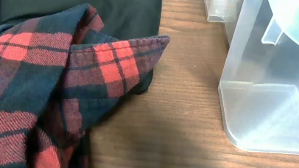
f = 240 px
I want to know how far point column 202, row 135 is from the camera. In meters, please. Return JSON.
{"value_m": 0.219}
What's the z-distance of point column 154, row 167 from the camera? In meters, please. Return JSON.
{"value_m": 0.197}
Determine whether point column 213, row 86 is positioned farther from the camera than point column 60, row 44. Return JSON.
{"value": true}
Guess how far point column 224, row 153 is from the lens. In meters, please. Return JSON.
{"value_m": 0.209}
Of point column 226, row 38 and point column 149, row 26, which has the smaller depth? Return JSON.
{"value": "point column 149, row 26"}
